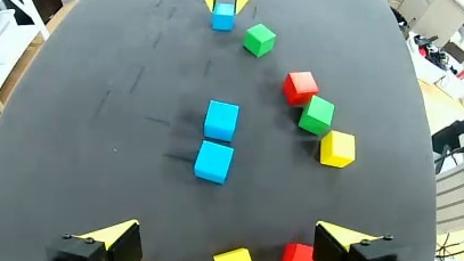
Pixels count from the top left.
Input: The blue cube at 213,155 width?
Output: Approximately 3.0 centimetres.
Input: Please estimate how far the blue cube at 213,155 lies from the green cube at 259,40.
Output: Somewhere around 16.7 centimetres.
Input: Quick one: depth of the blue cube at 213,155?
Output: About 22.6 centimetres from the camera.
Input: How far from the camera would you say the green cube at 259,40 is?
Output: Around 29.3 centimetres.
